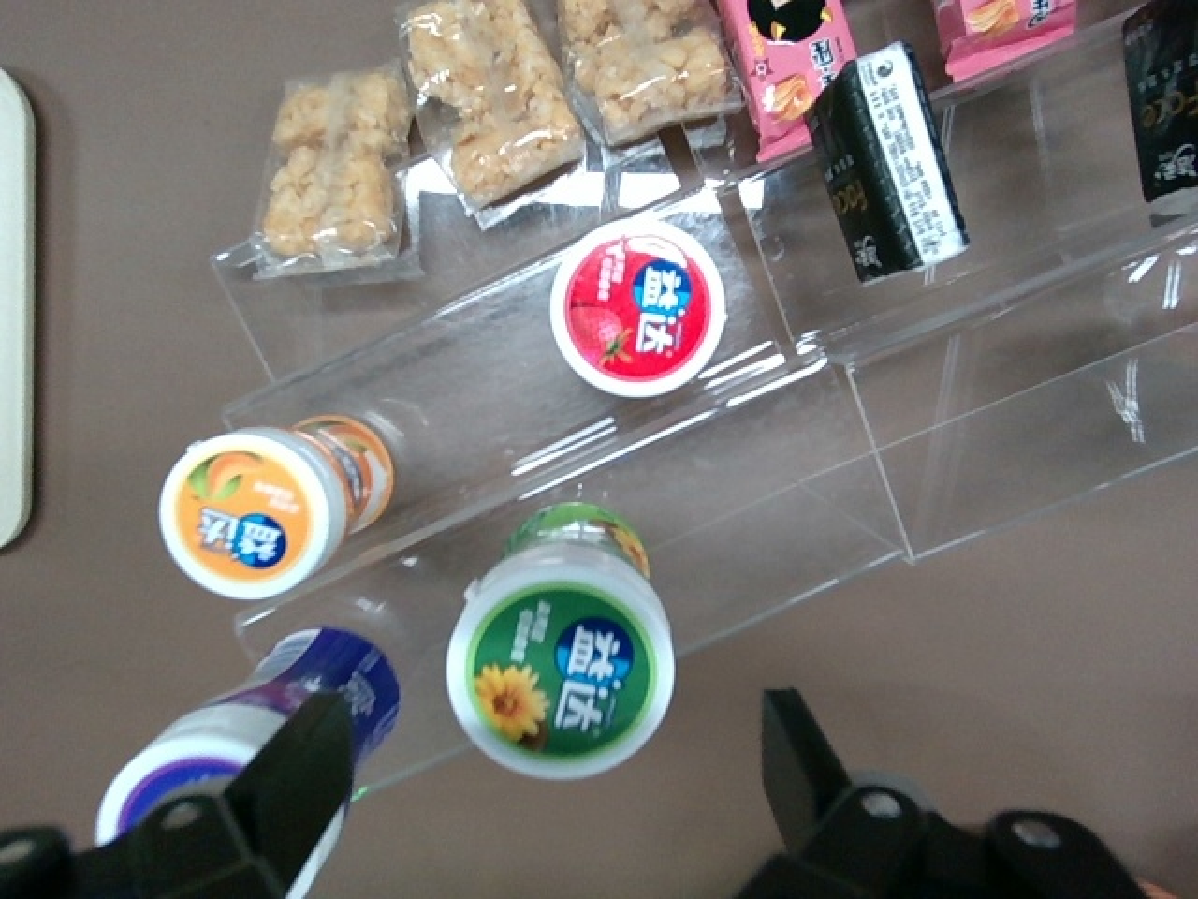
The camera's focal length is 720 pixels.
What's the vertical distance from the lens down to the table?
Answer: 15.6 inches.
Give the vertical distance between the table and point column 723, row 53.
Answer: 2.2 inches.
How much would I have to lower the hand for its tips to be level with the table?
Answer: 9.8 inches.
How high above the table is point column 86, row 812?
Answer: 0.0 inches.
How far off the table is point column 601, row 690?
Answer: 9.2 inches.
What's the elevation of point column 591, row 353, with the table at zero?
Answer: 6.7 inches.
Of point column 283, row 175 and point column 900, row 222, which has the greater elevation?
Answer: Point column 900, row 222.
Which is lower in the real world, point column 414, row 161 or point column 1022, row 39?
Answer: Point column 414, row 161.
